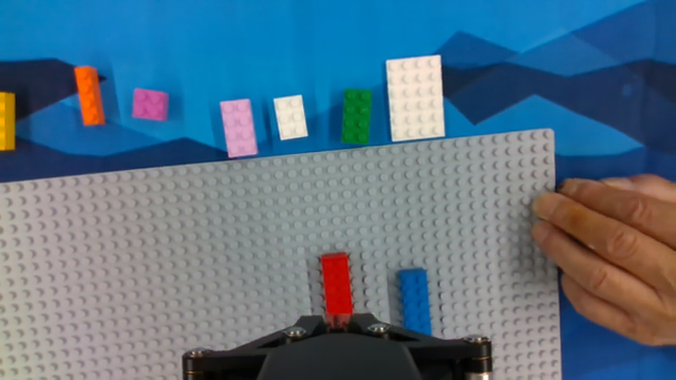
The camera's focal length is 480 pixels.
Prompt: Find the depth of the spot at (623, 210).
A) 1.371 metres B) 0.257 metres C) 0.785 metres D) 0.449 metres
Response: B) 0.257 metres

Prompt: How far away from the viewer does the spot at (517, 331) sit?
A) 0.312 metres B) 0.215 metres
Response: A) 0.312 metres

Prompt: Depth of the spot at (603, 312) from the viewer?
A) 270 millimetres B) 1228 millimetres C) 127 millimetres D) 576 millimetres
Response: A) 270 millimetres

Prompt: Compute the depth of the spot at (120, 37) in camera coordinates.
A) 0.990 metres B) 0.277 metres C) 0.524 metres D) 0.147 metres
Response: B) 0.277 metres

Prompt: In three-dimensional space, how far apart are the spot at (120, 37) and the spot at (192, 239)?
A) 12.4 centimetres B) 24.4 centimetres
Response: A) 12.4 centimetres

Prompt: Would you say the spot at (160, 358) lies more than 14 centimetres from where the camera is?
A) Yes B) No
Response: A) Yes

